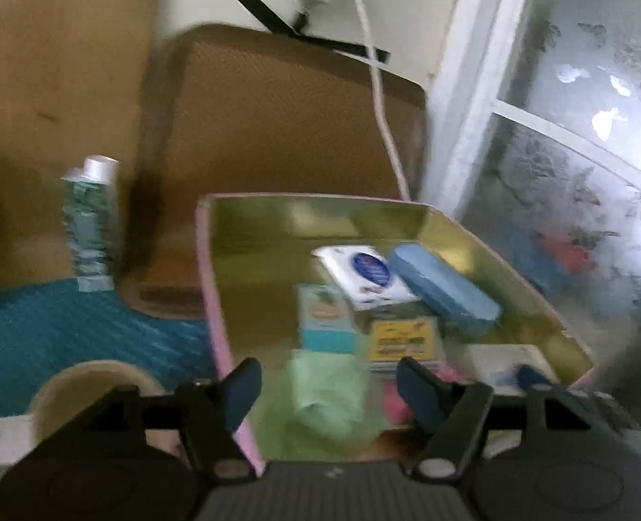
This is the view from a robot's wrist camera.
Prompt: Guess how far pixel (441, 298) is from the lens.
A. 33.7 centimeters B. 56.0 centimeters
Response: A. 33.7 centimeters

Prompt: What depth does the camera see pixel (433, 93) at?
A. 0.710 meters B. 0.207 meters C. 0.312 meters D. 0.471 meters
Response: D. 0.471 meters

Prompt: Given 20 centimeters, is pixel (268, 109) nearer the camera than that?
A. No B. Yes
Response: A. No

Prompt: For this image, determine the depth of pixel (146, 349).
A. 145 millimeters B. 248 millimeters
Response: B. 248 millimeters

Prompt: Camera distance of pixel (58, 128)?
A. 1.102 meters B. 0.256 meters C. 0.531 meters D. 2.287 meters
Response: B. 0.256 meters

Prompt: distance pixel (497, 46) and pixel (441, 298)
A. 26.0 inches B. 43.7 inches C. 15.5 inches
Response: C. 15.5 inches

